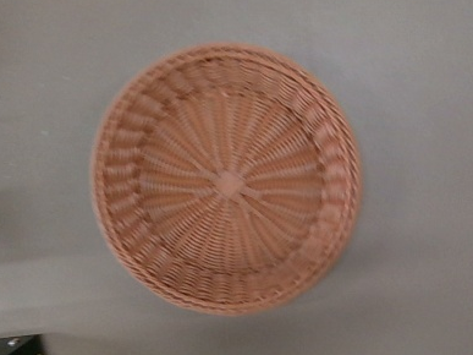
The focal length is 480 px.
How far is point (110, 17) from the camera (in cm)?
53.9
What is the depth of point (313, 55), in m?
0.544
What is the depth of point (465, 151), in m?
0.564
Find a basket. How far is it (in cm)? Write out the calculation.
Location: (226, 162)
Edge pixels: (226, 44), (226, 313)
Size in pixels = 313 - 44 = 269 px
Actual size ~ 29.1 cm
Distance from the camera = focal length * actual size / size in pixels = 480 * 29.1 / 269 = 51.9 cm
